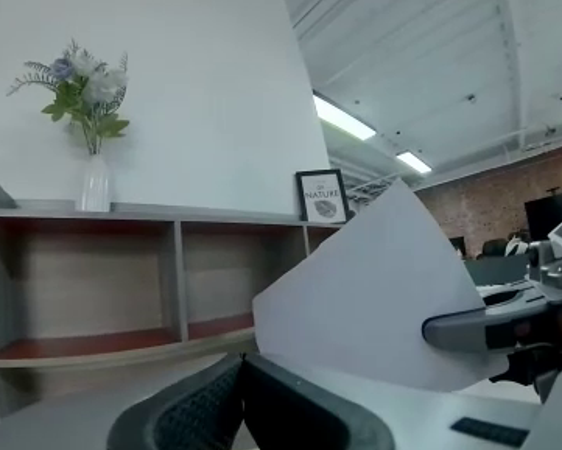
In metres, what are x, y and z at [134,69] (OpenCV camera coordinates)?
(-0.383, -0.442, 0.509)

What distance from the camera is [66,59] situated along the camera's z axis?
232 millimetres

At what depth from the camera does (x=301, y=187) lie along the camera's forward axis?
2.655ft

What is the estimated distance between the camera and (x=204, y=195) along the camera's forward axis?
579 millimetres

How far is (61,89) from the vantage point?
0.258 metres

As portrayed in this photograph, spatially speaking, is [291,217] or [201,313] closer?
[201,313]

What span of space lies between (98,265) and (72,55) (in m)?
0.402

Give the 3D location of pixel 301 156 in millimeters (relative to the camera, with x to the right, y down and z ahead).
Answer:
(79, -257, 877)

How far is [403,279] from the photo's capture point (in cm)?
21.3

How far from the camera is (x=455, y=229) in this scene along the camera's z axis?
5109mm

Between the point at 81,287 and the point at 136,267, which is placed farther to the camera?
the point at 136,267

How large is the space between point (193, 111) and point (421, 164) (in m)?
4.524

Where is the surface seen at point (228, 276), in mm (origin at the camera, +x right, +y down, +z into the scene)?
(-131, 129, 566)

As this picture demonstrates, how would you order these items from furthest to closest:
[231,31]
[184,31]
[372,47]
[372,47] > [231,31] > [184,31]

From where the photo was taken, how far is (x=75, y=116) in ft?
0.987

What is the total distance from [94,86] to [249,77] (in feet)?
2.025

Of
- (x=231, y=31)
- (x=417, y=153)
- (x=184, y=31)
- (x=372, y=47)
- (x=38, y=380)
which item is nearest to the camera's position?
(x=38, y=380)

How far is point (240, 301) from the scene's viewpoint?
0.576 metres

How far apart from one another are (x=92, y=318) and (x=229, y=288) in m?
0.321

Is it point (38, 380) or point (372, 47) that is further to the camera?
point (372, 47)

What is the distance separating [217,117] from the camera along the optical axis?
0.658 m

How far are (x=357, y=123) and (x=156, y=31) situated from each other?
2252 millimetres

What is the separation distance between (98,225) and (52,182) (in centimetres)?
17.6
